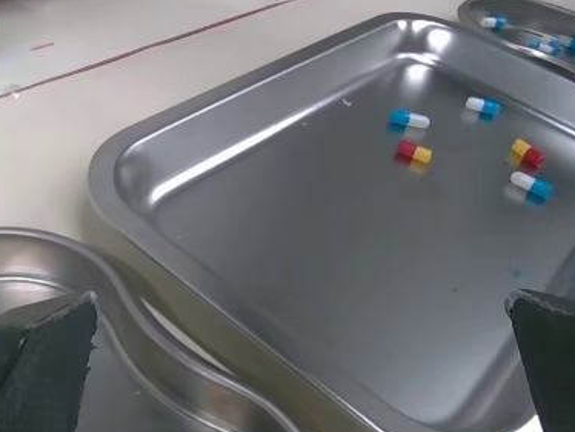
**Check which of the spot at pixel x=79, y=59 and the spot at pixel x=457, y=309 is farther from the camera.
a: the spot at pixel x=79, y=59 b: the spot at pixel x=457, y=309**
a

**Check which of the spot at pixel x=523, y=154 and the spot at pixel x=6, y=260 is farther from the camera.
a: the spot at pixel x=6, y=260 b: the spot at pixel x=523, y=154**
b

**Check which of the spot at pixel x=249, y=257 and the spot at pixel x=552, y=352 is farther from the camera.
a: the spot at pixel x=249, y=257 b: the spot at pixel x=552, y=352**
a

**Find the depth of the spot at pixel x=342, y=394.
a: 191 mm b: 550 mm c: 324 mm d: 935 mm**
a

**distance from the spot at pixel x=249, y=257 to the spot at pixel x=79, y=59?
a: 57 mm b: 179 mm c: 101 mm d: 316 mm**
b

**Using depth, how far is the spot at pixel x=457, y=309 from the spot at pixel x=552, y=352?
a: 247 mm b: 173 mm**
b

